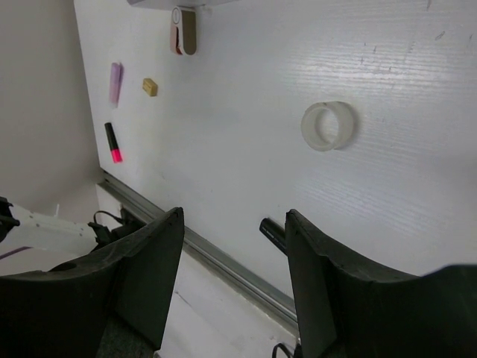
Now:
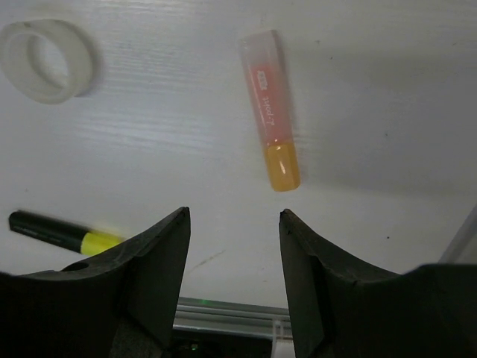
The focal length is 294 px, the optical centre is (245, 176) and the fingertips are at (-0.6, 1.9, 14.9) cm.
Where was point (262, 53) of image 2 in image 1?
out of view
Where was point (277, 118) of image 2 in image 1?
out of view
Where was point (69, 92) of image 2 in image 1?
[332, 145]
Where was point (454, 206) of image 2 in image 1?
out of view
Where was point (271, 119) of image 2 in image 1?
out of view
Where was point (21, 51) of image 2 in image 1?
[313, 118]
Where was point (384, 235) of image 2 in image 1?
out of view
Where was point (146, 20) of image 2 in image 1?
[402, 104]
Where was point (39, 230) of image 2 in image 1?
[275, 235]
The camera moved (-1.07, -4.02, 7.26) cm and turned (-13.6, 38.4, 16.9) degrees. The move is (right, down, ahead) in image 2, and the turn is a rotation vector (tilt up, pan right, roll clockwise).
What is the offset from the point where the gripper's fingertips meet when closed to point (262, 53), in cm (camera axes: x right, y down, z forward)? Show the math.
In image 1: out of view, so can't triangulate
Depth by eye: about 19.0 cm
Right of the camera: about 1.1 cm
Down from the camera: about -8.1 cm
From the fingertips = (right, down, depth) - fingertips = (1.1, -8.1, 19.0) - (-0.6, 1.9, 14.9) = (1.7, -10.0, 4.1) cm
Between the fingers? no
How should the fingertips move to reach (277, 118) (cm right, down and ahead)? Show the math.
In image 1: out of view, so can't triangulate
Depth by eye: about 20.3 cm
Right of the camera = (x - centre x) * depth / focal length = (277 - 245) * 20.3 / 294 = 2.2 cm
Down from the camera = (y - centre y) * depth / focal length = (118 - 176) * 20.3 / 294 = -4.0 cm
From the fingertips = (right, down, depth) - fingertips = (2.2, -4.0, 20.3) - (-0.6, 1.9, 14.9) = (2.8, -5.9, 5.4) cm
Between the fingers? no
